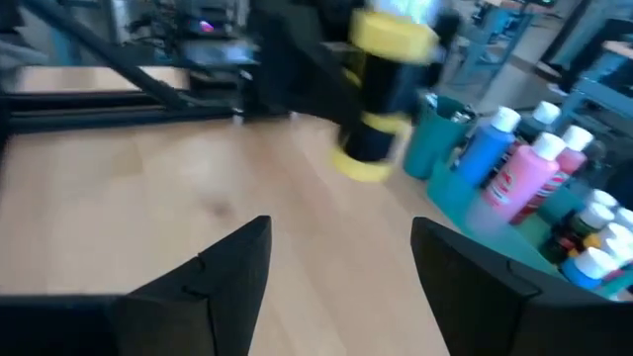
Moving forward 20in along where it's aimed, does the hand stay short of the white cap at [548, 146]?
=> No
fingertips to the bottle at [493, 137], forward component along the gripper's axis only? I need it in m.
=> Approximately 0.312m.
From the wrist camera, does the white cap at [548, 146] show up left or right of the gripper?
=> Going by the photo, right.
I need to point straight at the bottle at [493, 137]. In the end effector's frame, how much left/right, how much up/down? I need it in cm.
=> Move 22.1cm right and 4.4cm down.
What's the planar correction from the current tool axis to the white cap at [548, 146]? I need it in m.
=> You'd move 0.269m right and 0.045m down.
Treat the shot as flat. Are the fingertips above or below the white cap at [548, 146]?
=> The fingertips appear below the white cap at [548, 146] in the shot.
